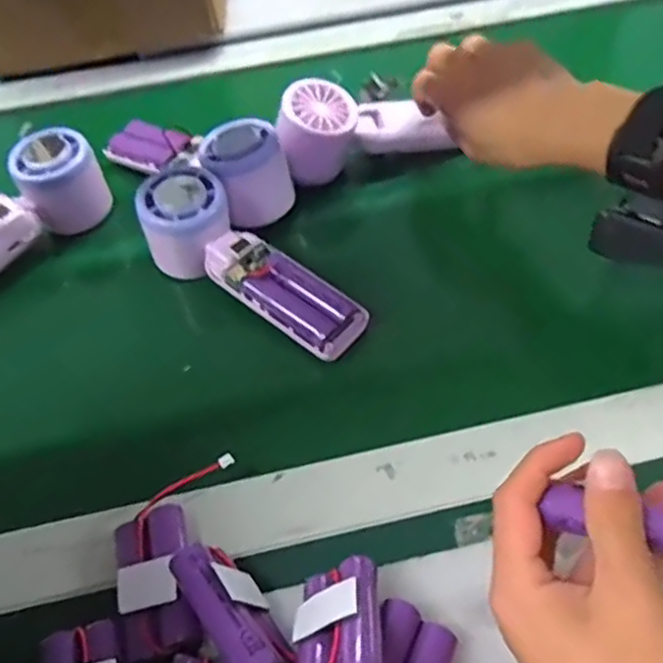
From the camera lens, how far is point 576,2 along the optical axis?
0.655 meters

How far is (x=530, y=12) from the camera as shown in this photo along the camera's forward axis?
2.144 feet

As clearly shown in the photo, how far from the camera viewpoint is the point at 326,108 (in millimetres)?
486

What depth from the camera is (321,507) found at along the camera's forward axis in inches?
14.18

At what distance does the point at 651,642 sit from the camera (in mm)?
230

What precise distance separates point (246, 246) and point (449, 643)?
0.845ft

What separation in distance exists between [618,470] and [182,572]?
0.187 meters

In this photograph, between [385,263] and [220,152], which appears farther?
[385,263]

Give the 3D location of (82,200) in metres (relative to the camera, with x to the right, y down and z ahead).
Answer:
(-0.181, -0.095, 0.506)

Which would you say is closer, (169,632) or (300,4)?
(169,632)

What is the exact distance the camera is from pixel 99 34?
2.038ft

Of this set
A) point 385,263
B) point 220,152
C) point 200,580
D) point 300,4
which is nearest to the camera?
point 200,580

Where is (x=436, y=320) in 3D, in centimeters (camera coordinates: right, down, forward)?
(7.6, -0.8, 50.9)

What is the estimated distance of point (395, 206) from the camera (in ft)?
1.752

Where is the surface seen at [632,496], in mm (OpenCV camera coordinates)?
(113, 62, 262)

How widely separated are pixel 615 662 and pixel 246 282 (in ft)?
0.942

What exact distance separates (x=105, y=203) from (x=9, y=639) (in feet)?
1.033

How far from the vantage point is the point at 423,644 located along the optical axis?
0.288 metres

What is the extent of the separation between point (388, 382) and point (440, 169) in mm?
173

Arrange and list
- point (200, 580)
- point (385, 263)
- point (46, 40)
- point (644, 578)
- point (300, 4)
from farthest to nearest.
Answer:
point (300, 4)
point (46, 40)
point (385, 263)
point (200, 580)
point (644, 578)

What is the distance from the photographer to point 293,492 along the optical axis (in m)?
0.365

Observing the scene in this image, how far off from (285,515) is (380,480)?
52mm

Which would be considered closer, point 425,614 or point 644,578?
point 644,578
